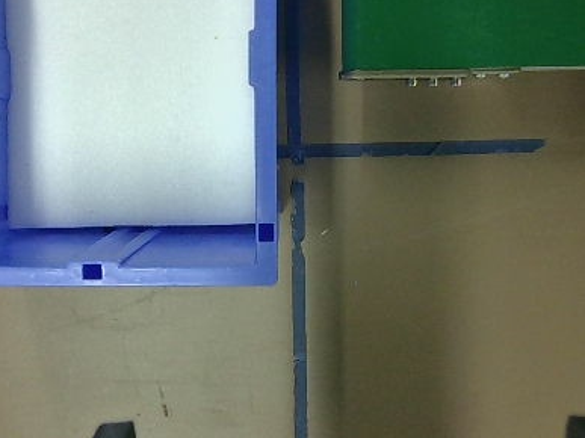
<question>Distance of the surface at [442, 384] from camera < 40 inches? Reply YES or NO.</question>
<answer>YES</answer>
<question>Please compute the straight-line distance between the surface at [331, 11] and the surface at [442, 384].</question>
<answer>The real-world distance between the surface at [331, 11] and the surface at [442, 384] is approximately 11.6 inches.</answer>
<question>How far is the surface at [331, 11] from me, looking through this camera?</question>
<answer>The surface at [331, 11] sits 20.0 inches from the camera.</answer>
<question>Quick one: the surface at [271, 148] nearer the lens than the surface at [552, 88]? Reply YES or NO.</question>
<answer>YES</answer>
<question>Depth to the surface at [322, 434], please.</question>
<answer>The surface at [322, 434] sits 21.5 inches from the camera.</answer>
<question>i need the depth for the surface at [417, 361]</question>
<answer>Relative to the camera, the surface at [417, 361] sits at a depth of 21.2 inches.</answer>
